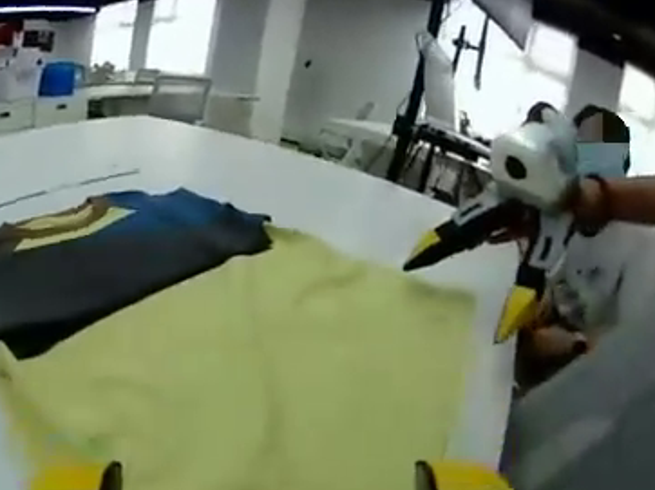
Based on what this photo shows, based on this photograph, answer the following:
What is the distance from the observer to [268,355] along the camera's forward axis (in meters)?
0.239

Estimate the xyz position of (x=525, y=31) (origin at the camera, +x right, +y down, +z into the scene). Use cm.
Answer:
(65.1, -69.9, 96.5)

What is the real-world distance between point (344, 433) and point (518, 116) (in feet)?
15.876

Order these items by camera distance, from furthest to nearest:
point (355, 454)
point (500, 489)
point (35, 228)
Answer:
point (35, 228) → point (355, 454) → point (500, 489)

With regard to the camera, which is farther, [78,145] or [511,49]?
[511,49]

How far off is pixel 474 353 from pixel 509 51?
16.100 feet

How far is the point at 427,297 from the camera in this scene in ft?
1.227

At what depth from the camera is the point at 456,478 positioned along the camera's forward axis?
0.302ft

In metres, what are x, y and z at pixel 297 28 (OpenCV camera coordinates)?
(-0.261, -2.796, 4.339)

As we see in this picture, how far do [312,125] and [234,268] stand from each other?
527.1 centimetres

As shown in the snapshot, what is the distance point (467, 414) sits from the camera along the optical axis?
0.764 ft

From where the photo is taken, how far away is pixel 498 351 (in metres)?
0.317

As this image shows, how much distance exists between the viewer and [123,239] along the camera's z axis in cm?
32.7

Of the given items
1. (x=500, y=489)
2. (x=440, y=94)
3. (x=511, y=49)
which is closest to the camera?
(x=500, y=489)

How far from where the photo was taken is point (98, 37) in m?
5.635

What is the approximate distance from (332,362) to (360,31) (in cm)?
545.2

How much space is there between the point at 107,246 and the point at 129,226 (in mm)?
54

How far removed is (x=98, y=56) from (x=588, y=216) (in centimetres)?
782.7

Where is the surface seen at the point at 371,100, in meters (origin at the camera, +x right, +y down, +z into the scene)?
(0.644, -1.964, 4.929)

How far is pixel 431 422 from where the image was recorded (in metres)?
0.220

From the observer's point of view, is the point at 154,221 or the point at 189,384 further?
the point at 154,221

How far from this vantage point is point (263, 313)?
0.281 m

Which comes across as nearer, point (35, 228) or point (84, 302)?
point (84, 302)
